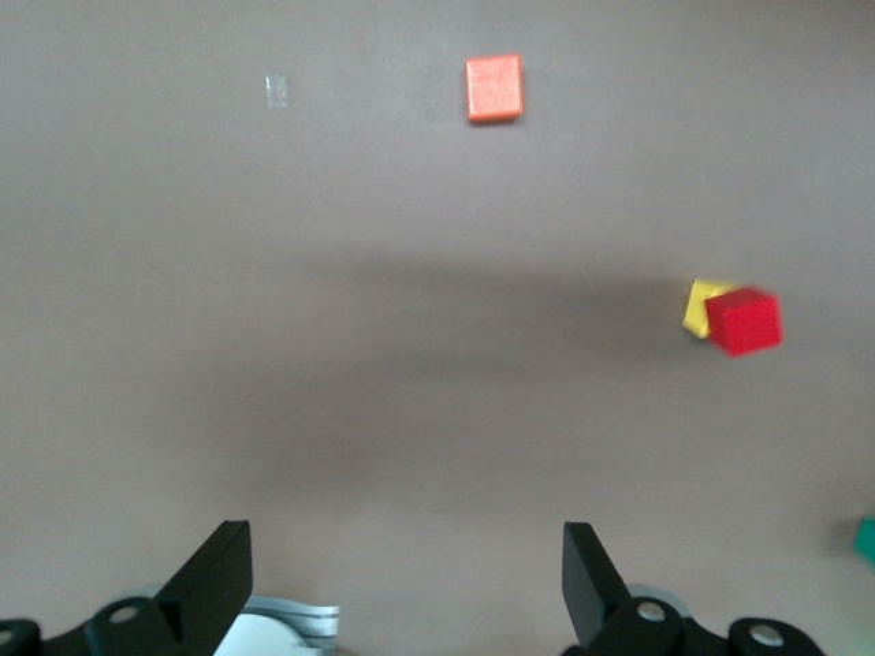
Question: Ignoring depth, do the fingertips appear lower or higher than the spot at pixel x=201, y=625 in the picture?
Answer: higher

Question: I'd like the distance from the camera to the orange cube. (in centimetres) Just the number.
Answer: 47

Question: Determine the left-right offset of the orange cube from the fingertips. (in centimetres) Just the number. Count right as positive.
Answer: 6

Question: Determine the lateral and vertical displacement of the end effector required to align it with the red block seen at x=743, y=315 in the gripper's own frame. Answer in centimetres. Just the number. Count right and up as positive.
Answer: [29, 5]

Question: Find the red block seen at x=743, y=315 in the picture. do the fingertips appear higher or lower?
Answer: lower

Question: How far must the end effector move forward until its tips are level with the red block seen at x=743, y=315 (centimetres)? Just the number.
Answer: 33

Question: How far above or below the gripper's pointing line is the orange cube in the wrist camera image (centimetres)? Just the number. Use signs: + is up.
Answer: 26

